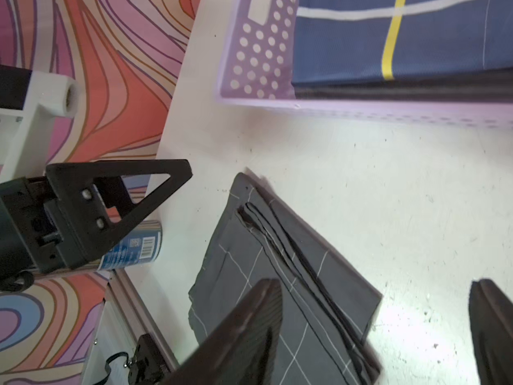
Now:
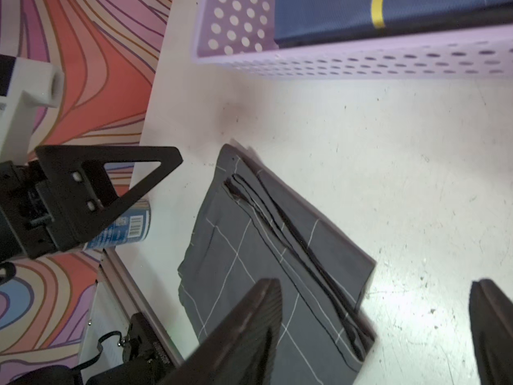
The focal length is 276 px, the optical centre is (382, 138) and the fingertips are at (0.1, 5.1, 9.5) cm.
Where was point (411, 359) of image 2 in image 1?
out of view
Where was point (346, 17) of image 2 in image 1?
[359, 69]
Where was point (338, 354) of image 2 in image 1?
[344, 383]
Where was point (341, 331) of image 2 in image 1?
[348, 362]
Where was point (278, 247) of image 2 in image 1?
[288, 276]
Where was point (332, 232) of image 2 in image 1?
[341, 264]
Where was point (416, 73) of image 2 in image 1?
[421, 122]
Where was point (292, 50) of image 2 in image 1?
[311, 102]
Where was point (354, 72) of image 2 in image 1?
[365, 119]
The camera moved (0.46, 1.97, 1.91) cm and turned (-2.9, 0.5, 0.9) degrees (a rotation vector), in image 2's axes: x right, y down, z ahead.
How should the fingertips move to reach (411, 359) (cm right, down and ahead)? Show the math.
Same point in image 1: out of view, so can't triangulate
Depth by eye ~ 19.4 cm
Right of the camera ~ 2.1 cm
Down from the camera ~ 14.5 cm
From the fingertips = (right, down, depth) - fingertips = (2.1, 14.5, 19.4) - (0.1, 5.1, 9.5) = (2.0, 9.4, 9.9) cm
Would closing now pinch that exact spot? no
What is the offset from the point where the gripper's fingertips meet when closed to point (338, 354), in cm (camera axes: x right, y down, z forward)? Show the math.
Same point in image 1: (344, 383)
Lens distortion: small
Without the rotation = (344, 383) rotated by (2.9, -0.5, -0.9) degrees = (347, 360)
Shift in x = 347 - 338 = 9 px, too small to triangulate
Depth by eye ~ 21.2 cm
Right of the camera ~ -3.4 cm
Down from the camera ~ 15.5 cm
From the fingertips = (right, down, depth) - fingertips = (-3.4, 15.5, 21.2) - (0.1, 5.1, 9.5) = (-3.5, 10.4, 11.7) cm
Would closing now pinch that exact spot? no
